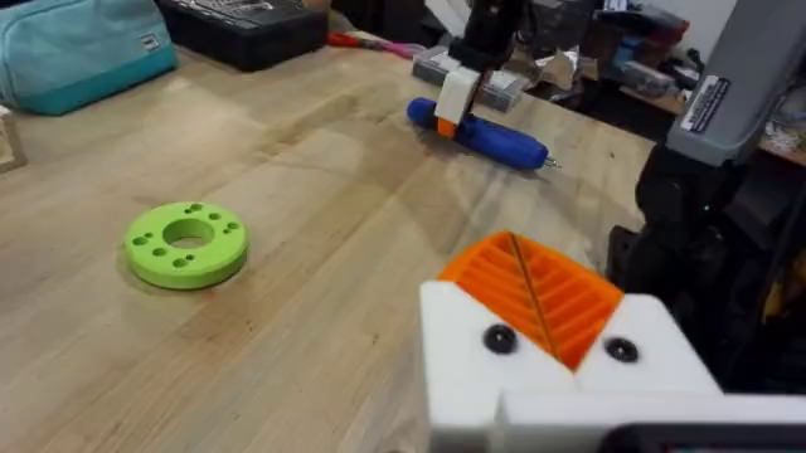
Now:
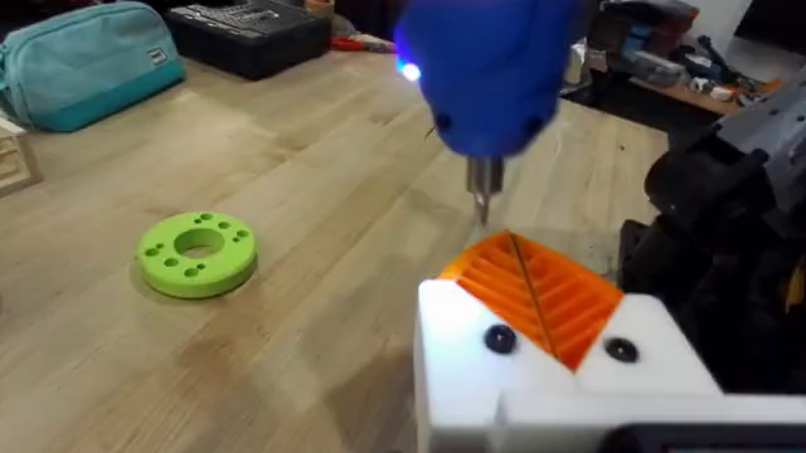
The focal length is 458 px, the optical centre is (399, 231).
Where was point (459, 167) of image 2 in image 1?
[449, 169]
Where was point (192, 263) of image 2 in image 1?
[180, 254]
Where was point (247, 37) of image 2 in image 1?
[242, 27]
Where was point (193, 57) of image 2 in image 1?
[186, 45]
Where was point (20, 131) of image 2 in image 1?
[6, 112]
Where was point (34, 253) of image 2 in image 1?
[17, 238]
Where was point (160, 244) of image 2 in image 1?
[149, 233]
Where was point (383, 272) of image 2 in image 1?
[374, 269]
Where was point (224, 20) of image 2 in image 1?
[220, 10]
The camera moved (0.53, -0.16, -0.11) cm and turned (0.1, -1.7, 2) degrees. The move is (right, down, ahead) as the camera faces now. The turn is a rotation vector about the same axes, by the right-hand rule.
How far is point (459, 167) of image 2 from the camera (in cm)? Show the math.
In image 1: (449, 169)
Lens distortion: small
Corrected for the turn = (449, 169) rotated by (-0.1, 1.7, -2) degrees = (461, 168)
Disparity in x = 461 - 459 = 2 px, too small to triangulate
Estimated depth: about 59.1 cm
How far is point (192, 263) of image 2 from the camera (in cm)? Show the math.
In image 1: (180, 254)
Lens distortion: small
Corrected for the turn = (180, 254) rotated by (-0.1, 1.7, -2) degrees = (197, 262)
Disparity in x = 197 - 192 = 5 px, too small to triangulate
Estimated depth: about 34.9 cm
